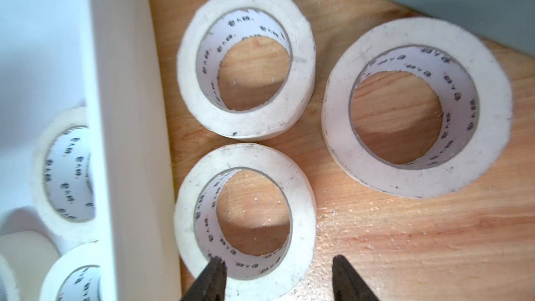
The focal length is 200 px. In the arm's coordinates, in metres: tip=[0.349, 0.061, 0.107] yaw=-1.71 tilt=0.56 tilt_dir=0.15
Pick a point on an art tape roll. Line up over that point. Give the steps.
Art tape roll: pixel (426, 47)
Where the gripper would land: (292, 230)
Offset right in the picture ≈ 0.093 m
Offset up in the picture ≈ 0.121 m
Picture right, in the arm's axes = (cos(yaw), sin(yaw)) = (cos(-1.71), sin(-1.71)) = (-0.139, -0.990)
Picture up, in the arm's axes = (-sin(yaw), cos(yaw)) = (0.990, -0.139)
Move = offset right × picture right + offset up × picture up = 0.093 × (-0.139, -0.990) + 0.121 × (0.990, -0.139) = (0.107, -0.109) m
Target = tip + move = (0.349, 0.061) + (0.107, -0.109) = (0.456, -0.048) m
Distance to move = √(0.107² + (-0.109)²) = 0.153 m
Lined up to begin with (within 0.02 m)? 0.153 ≥ 0.02, so no
